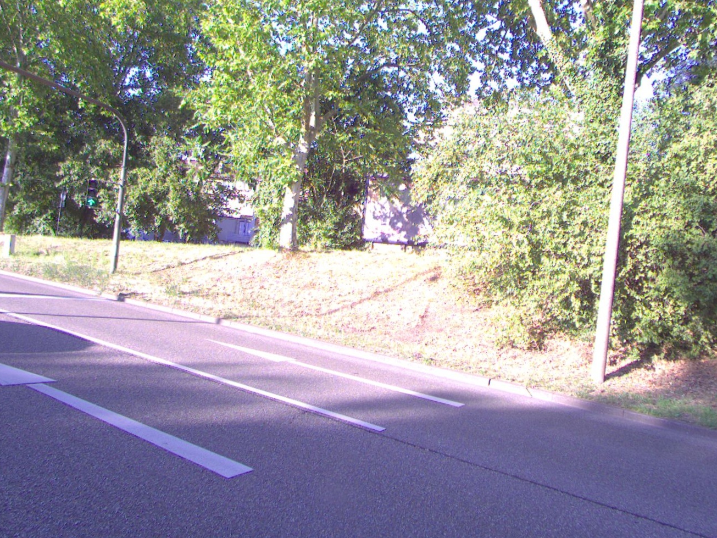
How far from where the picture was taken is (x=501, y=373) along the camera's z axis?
905 centimetres

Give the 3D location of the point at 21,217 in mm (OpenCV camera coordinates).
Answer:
(-24354, -3537, 40486)

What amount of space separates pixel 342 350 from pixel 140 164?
25935mm

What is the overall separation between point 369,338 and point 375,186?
406 inches

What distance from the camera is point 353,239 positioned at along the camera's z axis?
79.7 feet

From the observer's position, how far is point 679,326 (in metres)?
9.52

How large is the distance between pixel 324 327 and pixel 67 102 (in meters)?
30.8

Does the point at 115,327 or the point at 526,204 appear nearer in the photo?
the point at 115,327

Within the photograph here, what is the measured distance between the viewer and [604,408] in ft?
25.1

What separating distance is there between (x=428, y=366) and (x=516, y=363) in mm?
1959

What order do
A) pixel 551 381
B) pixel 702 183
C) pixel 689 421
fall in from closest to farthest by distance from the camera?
pixel 689 421 < pixel 551 381 < pixel 702 183

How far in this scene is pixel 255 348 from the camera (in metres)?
9.55

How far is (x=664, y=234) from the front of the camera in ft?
29.7

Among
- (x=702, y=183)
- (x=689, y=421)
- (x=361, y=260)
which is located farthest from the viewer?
(x=361, y=260)

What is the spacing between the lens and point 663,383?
9.31 metres

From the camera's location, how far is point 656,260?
9125 millimetres

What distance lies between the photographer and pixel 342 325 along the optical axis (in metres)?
12.9

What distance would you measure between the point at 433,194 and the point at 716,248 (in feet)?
21.5

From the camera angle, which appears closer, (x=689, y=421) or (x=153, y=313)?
(x=689, y=421)

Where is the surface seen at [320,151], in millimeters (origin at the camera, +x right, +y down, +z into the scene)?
(-1726, -5185, 25117)

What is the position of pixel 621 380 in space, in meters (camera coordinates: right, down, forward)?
(4.63, 1.89, 9.34)

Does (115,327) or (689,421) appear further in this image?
(115,327)

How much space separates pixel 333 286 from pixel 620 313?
7.88 meters
